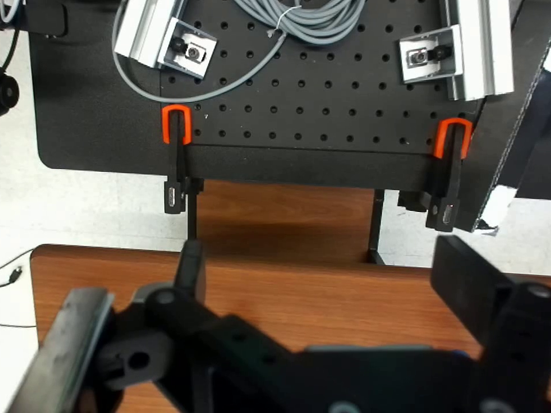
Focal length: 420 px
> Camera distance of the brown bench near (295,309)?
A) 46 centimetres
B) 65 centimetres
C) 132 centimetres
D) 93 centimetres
A
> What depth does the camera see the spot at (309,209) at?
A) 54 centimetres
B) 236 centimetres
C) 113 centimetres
C
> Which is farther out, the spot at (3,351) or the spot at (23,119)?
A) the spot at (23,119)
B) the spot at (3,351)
B
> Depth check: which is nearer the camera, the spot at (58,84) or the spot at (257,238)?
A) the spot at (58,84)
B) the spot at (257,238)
A
